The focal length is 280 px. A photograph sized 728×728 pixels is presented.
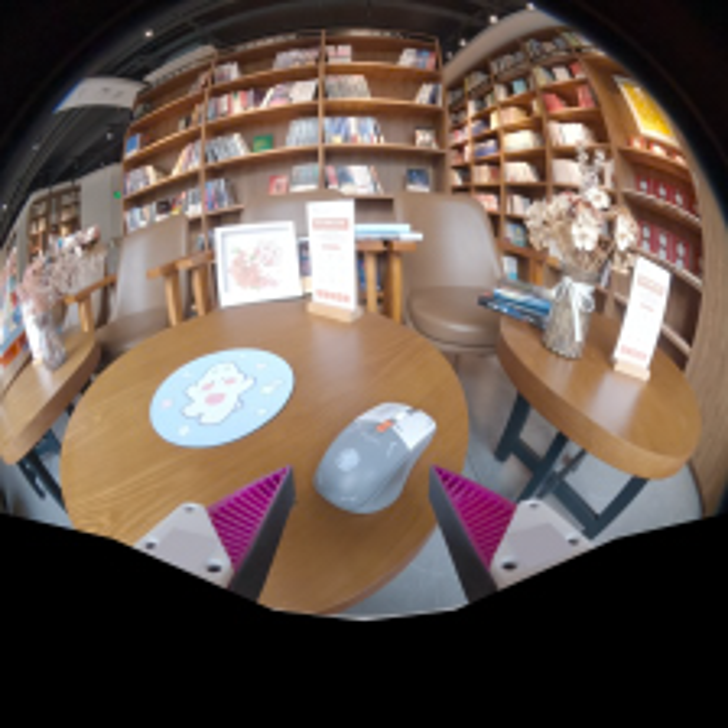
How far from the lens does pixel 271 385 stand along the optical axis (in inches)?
13.45

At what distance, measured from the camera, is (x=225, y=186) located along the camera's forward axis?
155.9 centimetres

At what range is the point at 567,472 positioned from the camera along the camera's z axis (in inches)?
24.20

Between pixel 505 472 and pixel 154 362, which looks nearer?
pixel 154 362

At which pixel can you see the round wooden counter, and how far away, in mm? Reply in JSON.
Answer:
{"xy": [147, 482], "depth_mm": 195}

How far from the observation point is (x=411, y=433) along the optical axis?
0.791ft

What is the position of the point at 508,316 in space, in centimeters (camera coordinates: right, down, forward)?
(30.7, -9.8, 54.6)

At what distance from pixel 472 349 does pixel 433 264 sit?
0.475 meters

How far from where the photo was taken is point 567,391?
32.1cm

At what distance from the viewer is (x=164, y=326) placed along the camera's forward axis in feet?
2.582

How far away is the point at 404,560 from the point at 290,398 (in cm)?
21.8

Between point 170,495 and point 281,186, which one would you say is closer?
point 170,495

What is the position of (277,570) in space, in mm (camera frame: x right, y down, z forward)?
(-60, 145, 152)

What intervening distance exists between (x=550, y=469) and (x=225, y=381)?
54.4 centimetres

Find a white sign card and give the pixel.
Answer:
(641,313)

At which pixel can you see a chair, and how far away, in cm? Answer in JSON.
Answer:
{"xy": [453, 294], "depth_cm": 98.2}

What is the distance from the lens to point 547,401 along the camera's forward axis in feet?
1.100

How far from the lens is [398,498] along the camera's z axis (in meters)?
0.210

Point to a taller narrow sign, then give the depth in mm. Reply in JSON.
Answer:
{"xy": [333, 251], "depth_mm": 475}

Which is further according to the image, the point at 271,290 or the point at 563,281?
the point at 271,290

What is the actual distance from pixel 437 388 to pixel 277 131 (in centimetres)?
232.4
